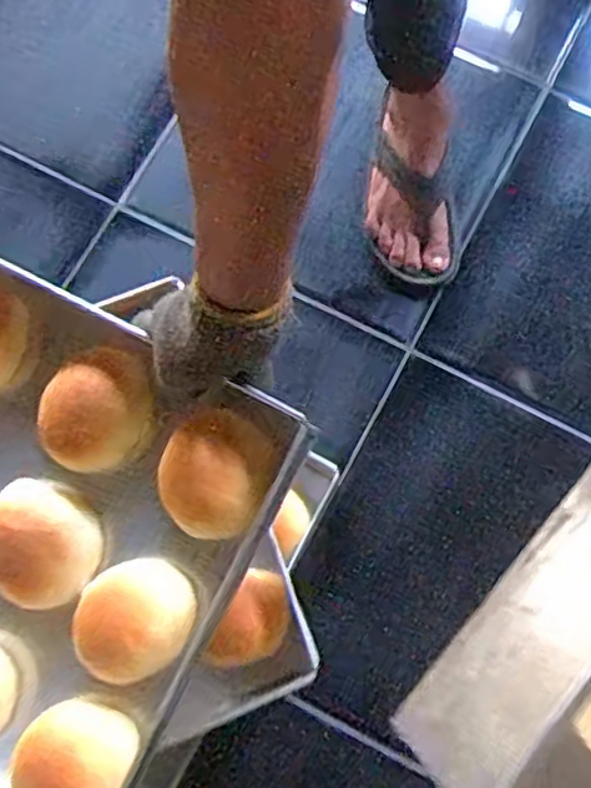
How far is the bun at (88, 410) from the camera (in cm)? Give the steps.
Edge pixels: (96, 347), (96, 473)
Real span ≈ 10.5 cm
Apparent span = 473 - 347 = 126 px
Focal length ≈ 730 px
Depth = focal length * real span / apparent span = 730 * 10.5 / 126 = 60.8 cm
